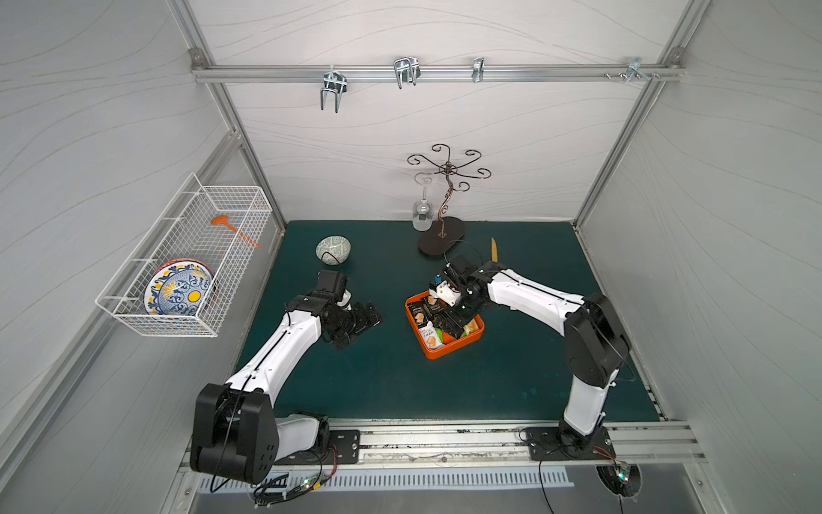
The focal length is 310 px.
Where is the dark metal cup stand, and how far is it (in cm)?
(445, 231), 116.6 cm
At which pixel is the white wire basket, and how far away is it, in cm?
(183, 277), 63.4 cm
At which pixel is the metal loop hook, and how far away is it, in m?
(408, 67), 0.786 m
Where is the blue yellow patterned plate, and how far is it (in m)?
(178, 287), 0.631 m
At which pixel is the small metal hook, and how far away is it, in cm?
(477, 74), 79.3 cm
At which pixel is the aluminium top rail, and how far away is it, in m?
(201, 74), 0.791 m
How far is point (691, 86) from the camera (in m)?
0.780
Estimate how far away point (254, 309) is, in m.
1.037
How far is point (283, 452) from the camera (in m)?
0.534
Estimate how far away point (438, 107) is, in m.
0.927
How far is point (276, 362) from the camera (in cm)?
47.6
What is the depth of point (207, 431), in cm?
41.0
